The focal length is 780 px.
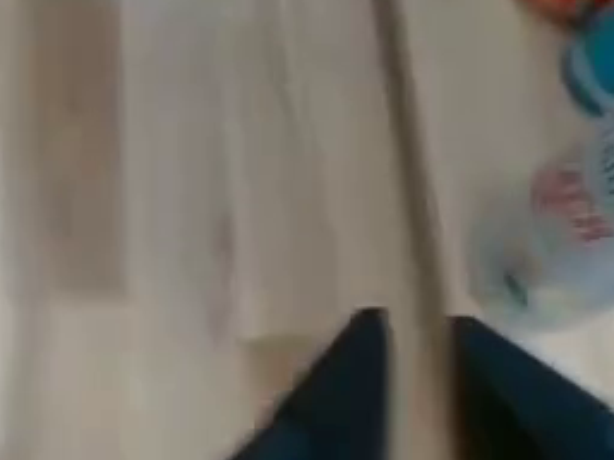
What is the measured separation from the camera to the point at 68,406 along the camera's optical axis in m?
0.29

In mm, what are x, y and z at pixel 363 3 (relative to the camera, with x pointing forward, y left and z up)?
(386, -29, 114)

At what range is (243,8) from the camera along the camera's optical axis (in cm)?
36.8

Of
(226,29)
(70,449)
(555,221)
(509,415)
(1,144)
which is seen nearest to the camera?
(509,415)

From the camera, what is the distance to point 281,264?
33.2cm

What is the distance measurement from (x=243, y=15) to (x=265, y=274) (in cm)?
12.6

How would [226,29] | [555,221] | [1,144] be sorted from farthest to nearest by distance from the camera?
[226,29], [1,144], [555,221]

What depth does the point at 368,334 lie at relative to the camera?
0.10m

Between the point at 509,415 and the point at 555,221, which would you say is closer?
the point at 509,415

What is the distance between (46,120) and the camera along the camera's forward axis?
0.33m

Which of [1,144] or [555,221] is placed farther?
[1,144]

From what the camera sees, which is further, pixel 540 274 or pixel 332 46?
pixel 332 46

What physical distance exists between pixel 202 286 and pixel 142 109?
0.08 meters

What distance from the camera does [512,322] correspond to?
300 mm

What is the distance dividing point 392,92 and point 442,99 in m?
0.05

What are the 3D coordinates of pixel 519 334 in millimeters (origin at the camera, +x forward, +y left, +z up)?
(301, -84, -41)

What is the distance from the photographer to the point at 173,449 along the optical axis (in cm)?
30.0

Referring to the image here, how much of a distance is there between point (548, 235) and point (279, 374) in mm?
125

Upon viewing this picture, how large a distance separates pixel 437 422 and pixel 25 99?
21.9 centimetres

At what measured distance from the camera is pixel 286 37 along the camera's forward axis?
36.9cm

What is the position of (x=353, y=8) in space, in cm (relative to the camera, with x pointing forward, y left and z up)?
(38.4, -2.4, 11.1)

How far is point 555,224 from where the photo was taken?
0.818 ft

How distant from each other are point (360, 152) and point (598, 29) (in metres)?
0.12
